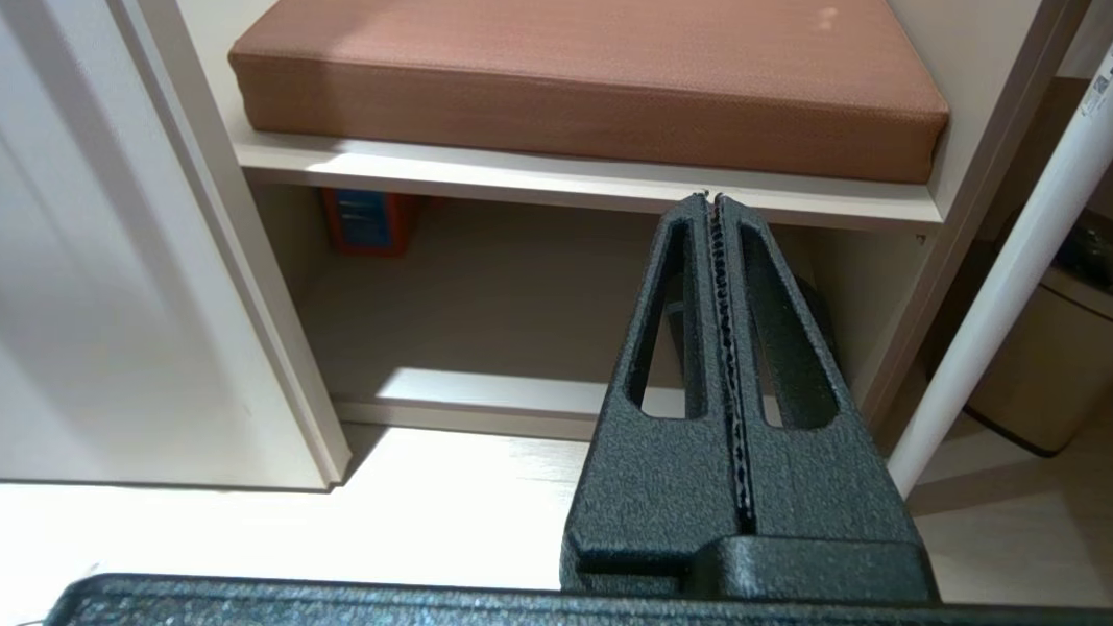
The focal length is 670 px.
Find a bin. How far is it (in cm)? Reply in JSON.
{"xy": [1080, 334], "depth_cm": 82.3}
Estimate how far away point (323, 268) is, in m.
1.034
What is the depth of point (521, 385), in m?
0.916
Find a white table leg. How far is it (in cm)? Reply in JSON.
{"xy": [1017, 260], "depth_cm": 57.6}
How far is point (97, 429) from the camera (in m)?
0.751
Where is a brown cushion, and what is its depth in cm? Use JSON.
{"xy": [589, 32], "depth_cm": 68.7}
